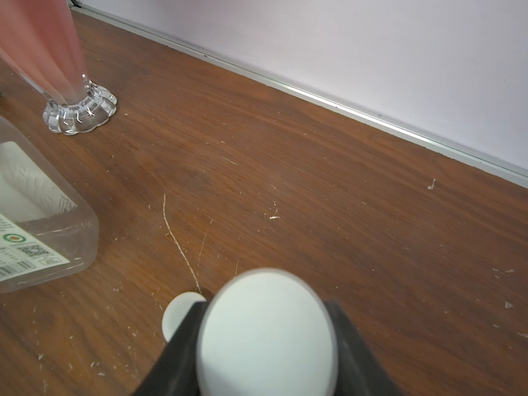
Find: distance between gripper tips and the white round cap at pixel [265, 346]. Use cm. 2.7
